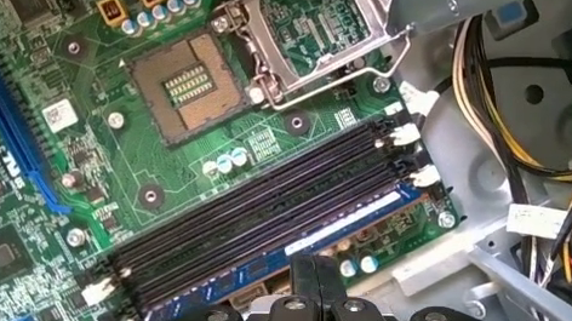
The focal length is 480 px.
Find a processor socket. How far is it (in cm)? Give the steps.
Position in the image: (190, 84)
Edges: (167, 46), (210, 127)
Apparent size = √((210 - 167)² + (127 - 46)²) = 92 px
Physical size ≈ 4.1 cm
Distance = focal length × physical size / apparent size = 480 × 4.1 / 92 = 21.4 cm
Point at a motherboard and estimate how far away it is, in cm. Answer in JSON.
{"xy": [75, 191], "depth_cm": 21.5}
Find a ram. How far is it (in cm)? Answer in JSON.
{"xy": [359, 222], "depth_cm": 19.4}
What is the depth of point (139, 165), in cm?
21.7
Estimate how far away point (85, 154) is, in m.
0.21
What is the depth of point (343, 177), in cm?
21.9
